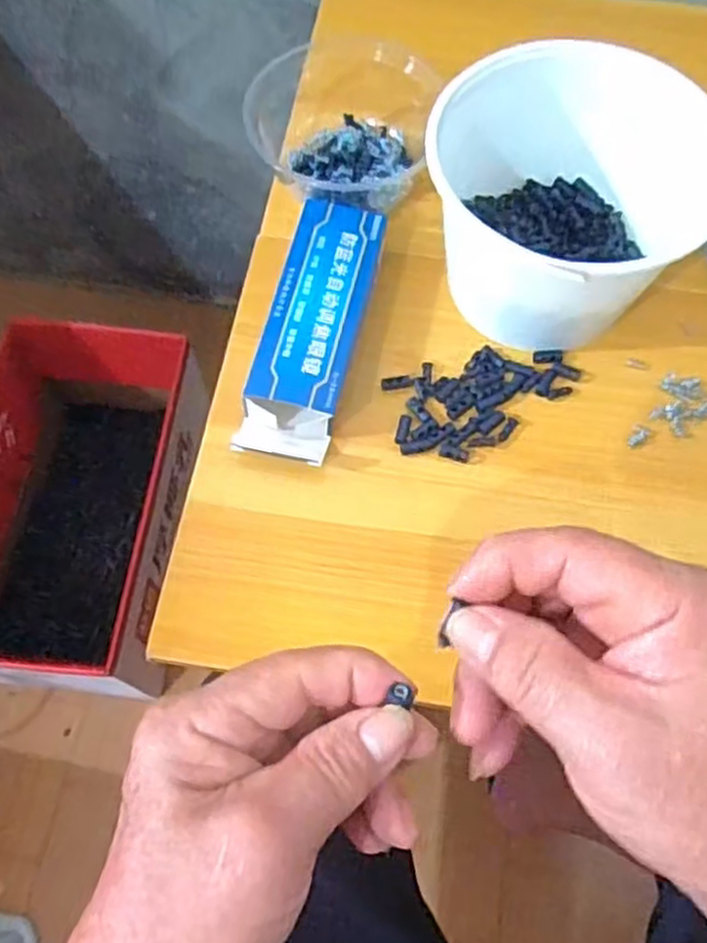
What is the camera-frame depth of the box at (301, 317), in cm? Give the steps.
Edges: (344, 205), (275, 456)
Physical size across the line of sight: about 16.6 cm
Apparent size = sqrt((344 - 275)^2 + (456 - 205)^2) = 260 px
Focal length: about 750 px
Depth = focal length * physical size / apparent size = 750 * 16.6 / 260 = 47.9 cm
